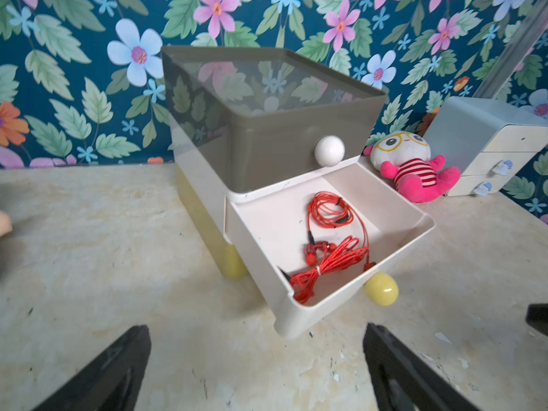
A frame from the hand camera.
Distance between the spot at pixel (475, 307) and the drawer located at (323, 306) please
32.6 cm.
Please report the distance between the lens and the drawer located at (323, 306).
17.7 cm.
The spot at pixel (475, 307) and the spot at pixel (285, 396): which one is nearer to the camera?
The spot at pixel (285, 396).
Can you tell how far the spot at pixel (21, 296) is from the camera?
24.9 cm.
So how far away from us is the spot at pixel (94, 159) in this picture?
45.0 cm.
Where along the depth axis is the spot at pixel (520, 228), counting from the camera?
52.7 cm.
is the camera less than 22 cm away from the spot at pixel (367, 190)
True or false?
False.
